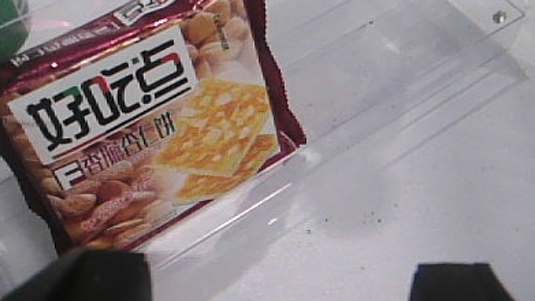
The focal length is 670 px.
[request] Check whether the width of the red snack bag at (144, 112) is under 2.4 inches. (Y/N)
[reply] N
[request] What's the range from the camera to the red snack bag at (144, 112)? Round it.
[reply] ~12 inches
